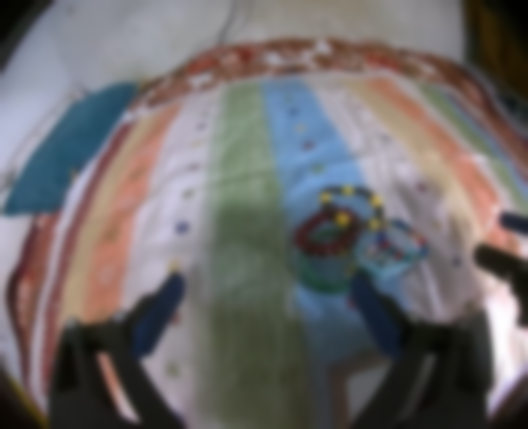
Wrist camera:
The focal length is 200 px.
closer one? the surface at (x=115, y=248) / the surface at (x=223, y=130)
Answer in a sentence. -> That would be the surface at (x=115, y=248).
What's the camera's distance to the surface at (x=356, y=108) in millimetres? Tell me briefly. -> 351 mm or so.
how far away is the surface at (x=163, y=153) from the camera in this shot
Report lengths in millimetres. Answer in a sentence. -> I'd say 349 mm.
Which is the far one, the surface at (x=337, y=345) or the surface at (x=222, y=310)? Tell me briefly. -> Farther: the surface at (x=222, y=310)
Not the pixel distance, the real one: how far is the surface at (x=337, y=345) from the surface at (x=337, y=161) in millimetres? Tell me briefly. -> Around 236 mm, point to point.
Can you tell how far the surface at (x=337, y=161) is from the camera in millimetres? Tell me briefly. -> Roughly 274 mm from the viewpoint.
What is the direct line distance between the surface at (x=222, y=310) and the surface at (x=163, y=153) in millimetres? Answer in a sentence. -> They're about 319 mm apart.
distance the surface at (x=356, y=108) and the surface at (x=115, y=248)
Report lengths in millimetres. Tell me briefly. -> 509 mm
